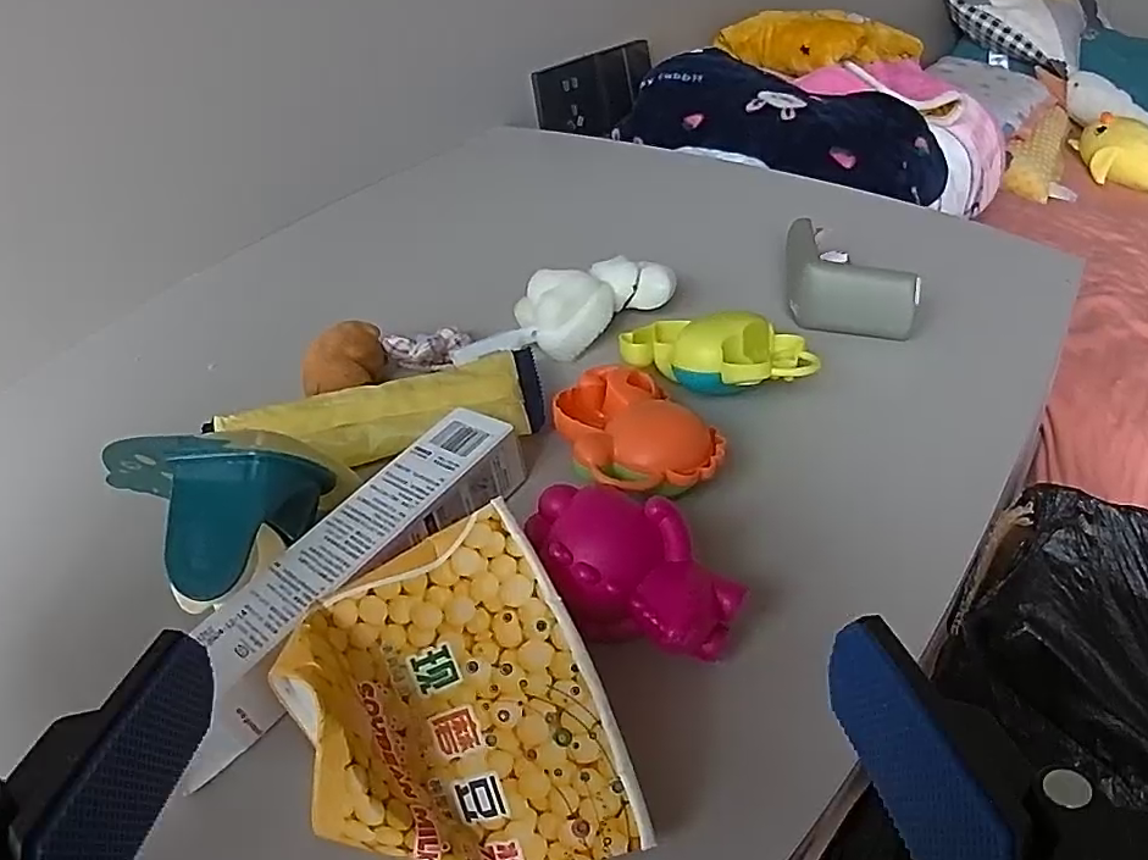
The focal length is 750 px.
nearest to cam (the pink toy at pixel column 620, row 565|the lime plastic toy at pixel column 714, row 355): The pink toy
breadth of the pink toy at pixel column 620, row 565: 4.0 cm
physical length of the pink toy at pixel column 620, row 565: 5.7 cm
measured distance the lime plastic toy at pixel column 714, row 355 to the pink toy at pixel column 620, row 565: 10.4 cm
